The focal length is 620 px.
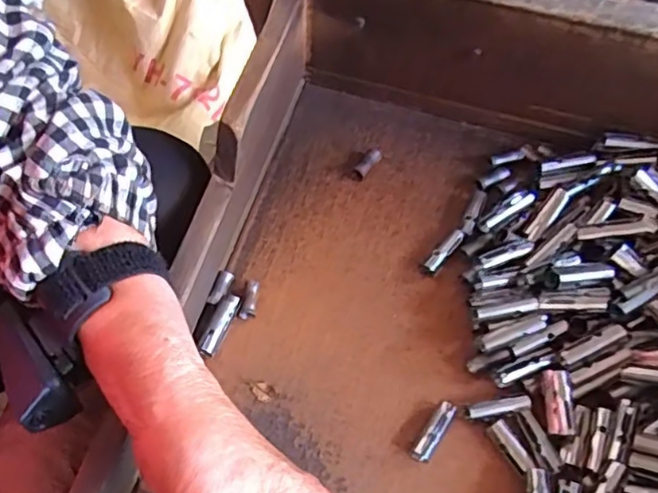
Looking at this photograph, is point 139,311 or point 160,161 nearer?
point 139,311

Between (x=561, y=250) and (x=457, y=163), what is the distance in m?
0.105

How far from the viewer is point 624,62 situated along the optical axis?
0.408 m

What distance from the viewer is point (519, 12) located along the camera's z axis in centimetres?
39.8

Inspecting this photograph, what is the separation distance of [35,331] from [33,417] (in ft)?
0.144

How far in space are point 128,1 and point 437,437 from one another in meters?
0.579

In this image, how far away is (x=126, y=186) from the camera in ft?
1.042

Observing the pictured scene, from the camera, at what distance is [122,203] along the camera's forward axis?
1.019 ft

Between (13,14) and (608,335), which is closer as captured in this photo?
(13,14)

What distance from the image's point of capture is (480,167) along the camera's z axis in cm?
46.5

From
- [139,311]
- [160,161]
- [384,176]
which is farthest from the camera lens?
[384,176]

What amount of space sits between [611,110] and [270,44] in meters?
0.227

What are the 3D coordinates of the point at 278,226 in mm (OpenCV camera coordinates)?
(-37, -14, 435)

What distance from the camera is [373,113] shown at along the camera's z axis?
19.29 inches

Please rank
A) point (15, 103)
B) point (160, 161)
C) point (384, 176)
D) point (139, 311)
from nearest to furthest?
1. point (139, 311)
2. point (15, 103)
3. point (160, 161)
4. point (384, 176)

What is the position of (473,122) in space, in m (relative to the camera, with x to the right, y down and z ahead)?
(0.104, -0.090, 0.486)

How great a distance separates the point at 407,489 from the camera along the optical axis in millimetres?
352

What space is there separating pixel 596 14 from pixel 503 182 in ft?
0.369

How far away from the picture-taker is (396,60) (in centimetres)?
45.8

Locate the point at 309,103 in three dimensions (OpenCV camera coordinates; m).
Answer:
(-0.017, -0.110, 0.495)

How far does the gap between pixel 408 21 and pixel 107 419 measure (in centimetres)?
31.2

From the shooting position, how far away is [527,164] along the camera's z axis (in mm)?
459

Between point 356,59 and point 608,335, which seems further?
point 356,59
